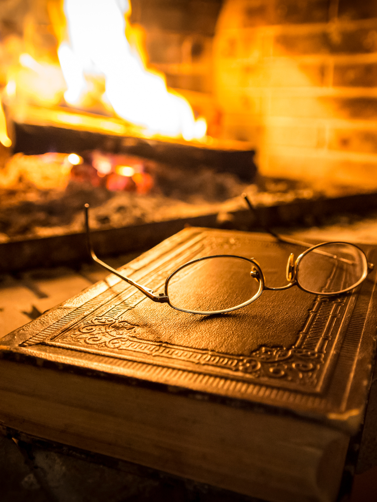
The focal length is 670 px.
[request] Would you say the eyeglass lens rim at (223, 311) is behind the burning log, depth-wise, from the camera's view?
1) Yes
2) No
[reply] 2
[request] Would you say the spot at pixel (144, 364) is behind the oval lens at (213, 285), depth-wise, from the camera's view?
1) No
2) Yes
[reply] 1
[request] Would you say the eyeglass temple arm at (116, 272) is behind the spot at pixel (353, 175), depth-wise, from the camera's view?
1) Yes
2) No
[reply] 2
